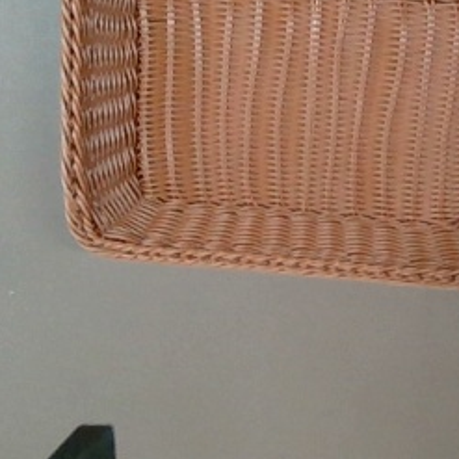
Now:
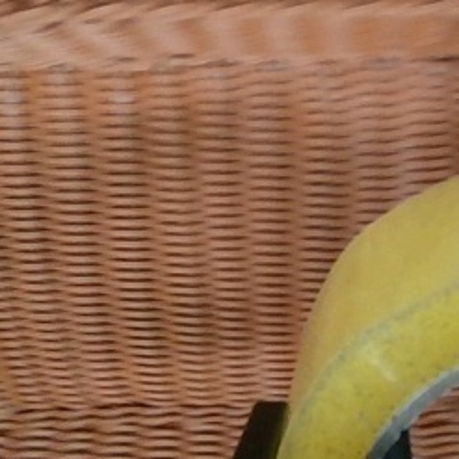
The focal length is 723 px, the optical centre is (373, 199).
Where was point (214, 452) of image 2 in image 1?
[307, 233]
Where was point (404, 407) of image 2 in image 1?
moved
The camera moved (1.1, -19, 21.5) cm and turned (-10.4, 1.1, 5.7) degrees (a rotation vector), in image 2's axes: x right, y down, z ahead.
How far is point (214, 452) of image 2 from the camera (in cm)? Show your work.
Same point in image 1: (307, 233)
Lens distortion: small
With the camera's turn undone = (307, 233) rotated by (10.4, -1.1, -5.7) degrees = (290, 108)
Disparity in y = 108 - 452 = -344 px
Pixels from centre = 108 - 199 = -91 px
Depth = (focal length × move down - pixels from centre × move ahead) / disparity = (723 × (-19) - (-91) × 21.5) / (-344) = (-13737 - (-1956.5)) / (-344) = -11780.5 / (-344) = 34.2 cm
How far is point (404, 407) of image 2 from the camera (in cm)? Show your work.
Same point in image 1: it moved, so can't triangulate
Depth ≈ 11.8 cm
